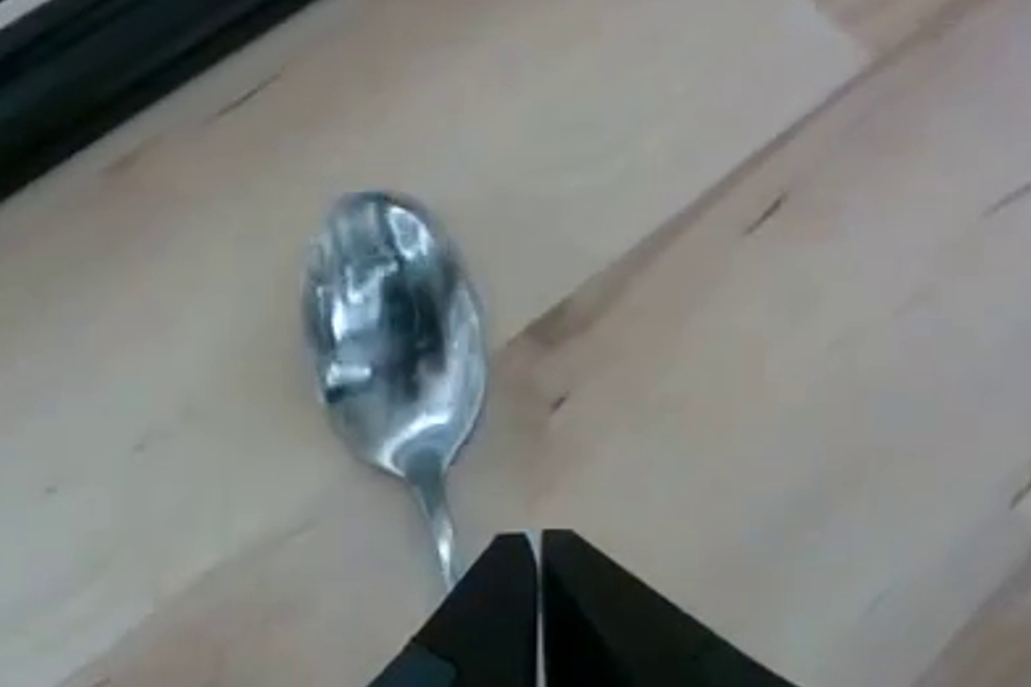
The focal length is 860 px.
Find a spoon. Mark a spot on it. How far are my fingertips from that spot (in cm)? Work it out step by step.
Where the fingertips would meet: at (535, 571), depth: about 11.0 cm
Spoon: at (390, 306), depth: about 17.1 cm
Forward = object depth - fingertip depth = 17.1 - 11.0 = 6.1 cm
Right of the fingertips: about -2.3 cm
Down from the fingertips: about -4.2 cm
Distance = sqrt(forward^2 + right^2 + down^2) = sqrt(6.1^2 + (-2.3)^2 + (-4.2)^2) = 7.8 cm
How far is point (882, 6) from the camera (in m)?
0.208
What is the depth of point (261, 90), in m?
0.196
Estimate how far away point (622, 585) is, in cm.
8.7
